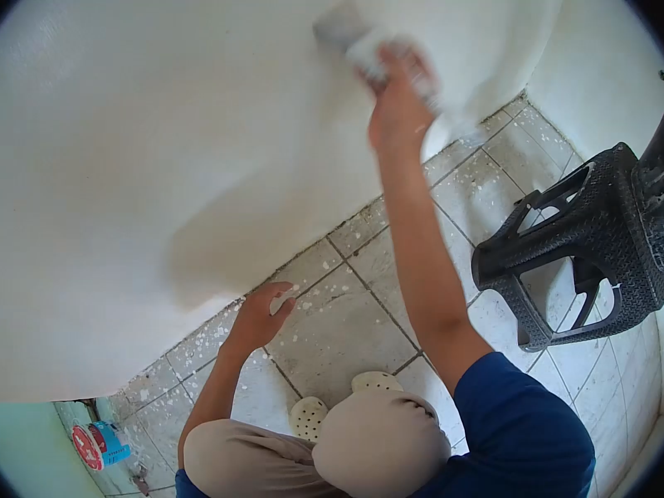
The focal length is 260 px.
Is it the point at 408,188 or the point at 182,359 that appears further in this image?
the point at 182,359

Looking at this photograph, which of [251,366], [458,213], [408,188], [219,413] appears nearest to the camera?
[408,188]

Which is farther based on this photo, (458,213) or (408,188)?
(458,213)

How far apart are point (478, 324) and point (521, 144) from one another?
0.691 meters

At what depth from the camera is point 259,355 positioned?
596 mm

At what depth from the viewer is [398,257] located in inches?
11.04

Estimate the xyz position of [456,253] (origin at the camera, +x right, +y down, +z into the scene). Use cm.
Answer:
(33.6, 1.2, 63.3)

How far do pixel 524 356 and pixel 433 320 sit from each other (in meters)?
0.550

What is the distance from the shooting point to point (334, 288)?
636 mm

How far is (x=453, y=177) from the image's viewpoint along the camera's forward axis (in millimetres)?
698

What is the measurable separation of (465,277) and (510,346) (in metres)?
0.246

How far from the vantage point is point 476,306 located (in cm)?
59.1

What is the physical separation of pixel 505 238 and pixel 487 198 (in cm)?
22.4

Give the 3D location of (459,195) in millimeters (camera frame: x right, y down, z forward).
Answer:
(382, -159, 684)

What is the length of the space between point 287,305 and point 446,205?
529mm

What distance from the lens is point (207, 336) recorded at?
61.7 cm

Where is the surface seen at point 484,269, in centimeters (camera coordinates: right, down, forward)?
(38.6, 5.3, 56.3)

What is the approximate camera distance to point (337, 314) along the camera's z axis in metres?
0.615

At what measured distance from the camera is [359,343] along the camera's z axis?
1.930 ft

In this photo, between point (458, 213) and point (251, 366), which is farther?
point (458, 213)

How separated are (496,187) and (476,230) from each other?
0.183 meters

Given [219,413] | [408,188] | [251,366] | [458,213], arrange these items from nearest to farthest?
1. [408,188]
2. [219,413]
3. [251,366]
4. [458,213]

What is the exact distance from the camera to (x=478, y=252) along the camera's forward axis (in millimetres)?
607
